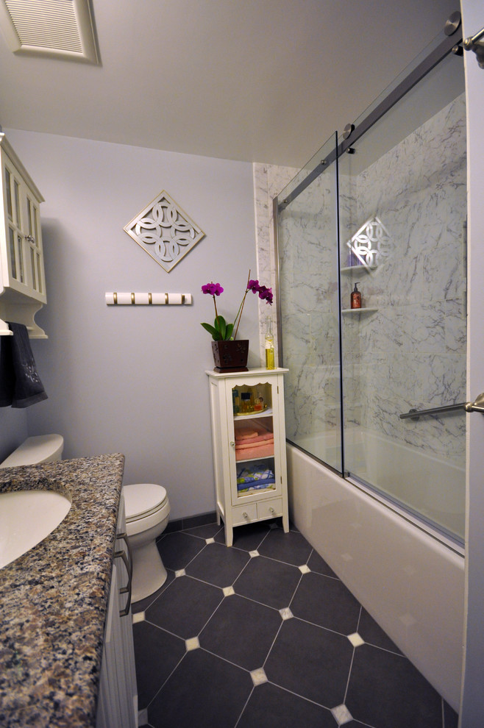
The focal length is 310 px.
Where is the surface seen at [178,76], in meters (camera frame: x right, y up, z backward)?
(-0.29, 1.31, -1.42)

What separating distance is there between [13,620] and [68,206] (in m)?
2.00

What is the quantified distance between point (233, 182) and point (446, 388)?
1.83m

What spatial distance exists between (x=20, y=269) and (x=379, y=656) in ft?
6.83

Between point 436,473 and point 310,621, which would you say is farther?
point 436,473

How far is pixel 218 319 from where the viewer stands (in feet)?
6.32

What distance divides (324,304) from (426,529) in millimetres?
1194

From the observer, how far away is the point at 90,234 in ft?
6.09

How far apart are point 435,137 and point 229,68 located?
3.39 feet

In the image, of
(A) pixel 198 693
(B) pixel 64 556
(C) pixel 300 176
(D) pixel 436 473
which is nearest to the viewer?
(B) pixel 64 556

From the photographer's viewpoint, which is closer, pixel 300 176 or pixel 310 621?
pixel 310 621

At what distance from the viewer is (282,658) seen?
3.92 feet

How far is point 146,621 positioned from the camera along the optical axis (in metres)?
1.39

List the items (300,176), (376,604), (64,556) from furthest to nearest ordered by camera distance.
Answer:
(300,176)
(376,604)
(64,556)

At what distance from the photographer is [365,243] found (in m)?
1.81

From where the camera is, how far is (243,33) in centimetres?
124

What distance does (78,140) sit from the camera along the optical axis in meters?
1.81

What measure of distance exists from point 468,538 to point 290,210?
6.44 ft

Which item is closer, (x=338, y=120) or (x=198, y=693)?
(x=198, y=693)

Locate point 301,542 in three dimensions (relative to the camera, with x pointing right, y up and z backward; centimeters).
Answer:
(36, -108, -189)

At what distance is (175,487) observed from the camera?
209cm

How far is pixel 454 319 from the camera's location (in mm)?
1589

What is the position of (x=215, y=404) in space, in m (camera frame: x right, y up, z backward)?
(-0.17, -0.26, -1.98)
